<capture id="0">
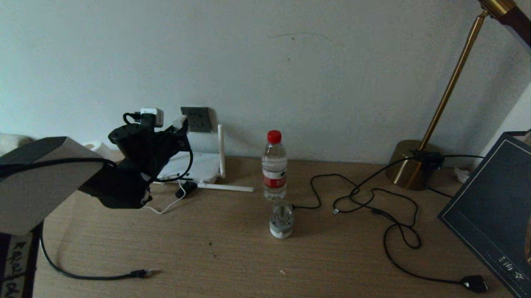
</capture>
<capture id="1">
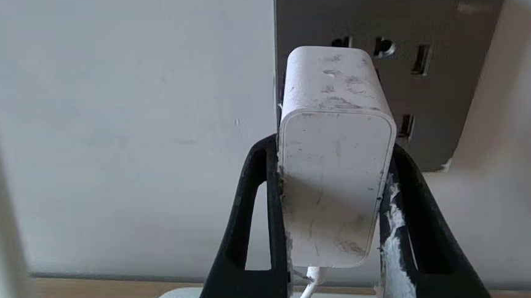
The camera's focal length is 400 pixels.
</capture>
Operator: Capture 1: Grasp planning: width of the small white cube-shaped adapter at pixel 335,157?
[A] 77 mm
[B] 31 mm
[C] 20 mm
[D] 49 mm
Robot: [B] 31 mm
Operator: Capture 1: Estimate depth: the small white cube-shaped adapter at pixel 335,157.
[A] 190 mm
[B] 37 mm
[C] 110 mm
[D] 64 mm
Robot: [C] 110 mm
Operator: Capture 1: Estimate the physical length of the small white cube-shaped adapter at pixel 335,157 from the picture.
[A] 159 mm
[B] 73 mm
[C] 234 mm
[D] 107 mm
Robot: [B] 73 mm
